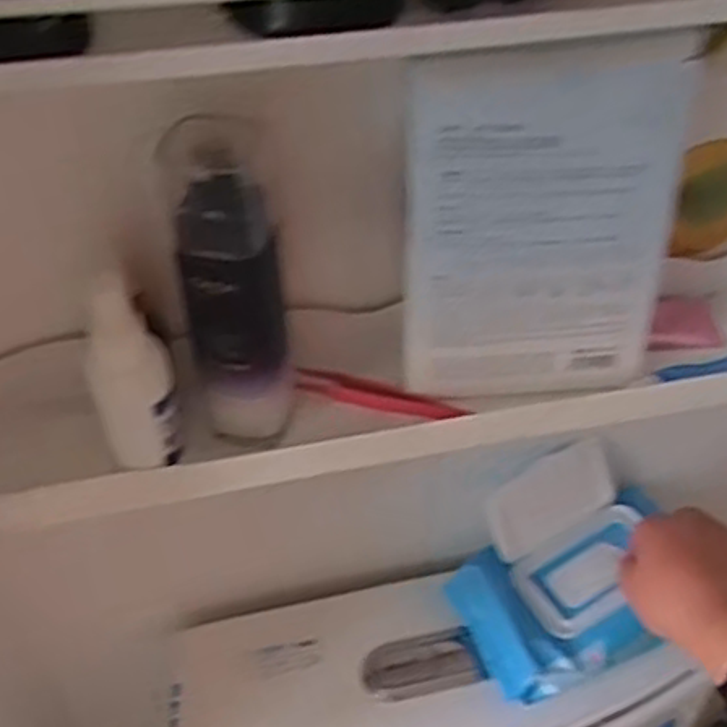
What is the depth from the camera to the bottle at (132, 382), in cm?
41.5
